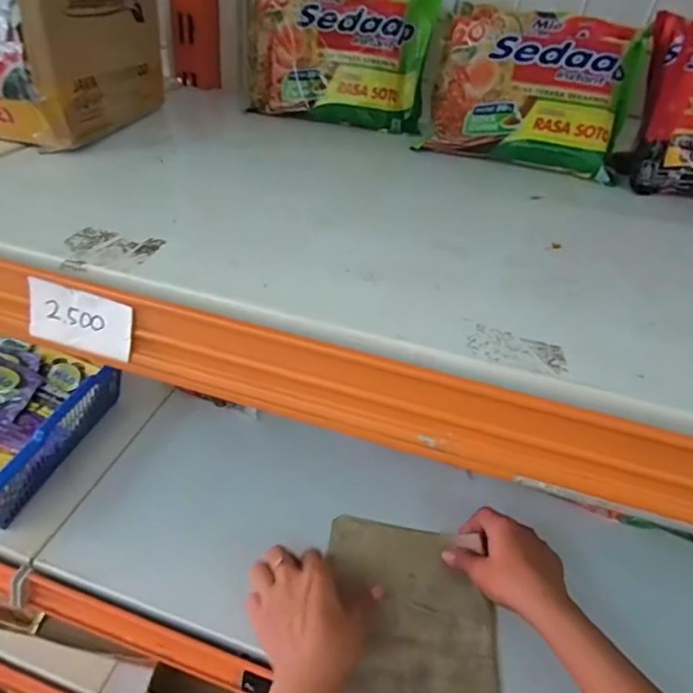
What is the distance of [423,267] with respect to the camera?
0.261 metres

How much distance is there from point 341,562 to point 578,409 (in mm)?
377

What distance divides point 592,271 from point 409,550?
0.350 metres

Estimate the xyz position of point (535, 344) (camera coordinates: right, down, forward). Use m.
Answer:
(0.078, -0.001, 0.218)

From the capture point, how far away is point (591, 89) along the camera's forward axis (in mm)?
368

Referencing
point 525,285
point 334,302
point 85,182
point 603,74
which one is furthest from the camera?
point 603,74

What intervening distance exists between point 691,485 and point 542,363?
6.6 cm

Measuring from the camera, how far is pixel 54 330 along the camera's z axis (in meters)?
0.235

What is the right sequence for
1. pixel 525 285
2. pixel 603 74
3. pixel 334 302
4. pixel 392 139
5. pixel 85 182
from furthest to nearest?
pixel 392 139, pixel 603 74, pixel 85 182, pixel 525 285, pixel 334 302

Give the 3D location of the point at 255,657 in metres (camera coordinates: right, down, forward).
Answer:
(-0.077, 0.260, 0.445)

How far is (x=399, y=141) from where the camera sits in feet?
1.424

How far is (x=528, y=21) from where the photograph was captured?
41.5cm

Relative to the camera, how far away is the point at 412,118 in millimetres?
447

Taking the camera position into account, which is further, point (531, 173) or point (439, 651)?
point (439, 651)

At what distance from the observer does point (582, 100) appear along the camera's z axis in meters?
0.369

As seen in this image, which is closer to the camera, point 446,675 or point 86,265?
point 86,265

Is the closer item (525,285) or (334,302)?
(334,302)

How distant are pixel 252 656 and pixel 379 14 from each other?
0.536m

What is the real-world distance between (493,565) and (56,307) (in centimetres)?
39.7

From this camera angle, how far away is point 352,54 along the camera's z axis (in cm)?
41.5

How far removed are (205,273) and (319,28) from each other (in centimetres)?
29.2

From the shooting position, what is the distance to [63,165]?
1.041 feet

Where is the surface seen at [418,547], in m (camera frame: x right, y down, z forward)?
(0.071, 0.197, 0.526)
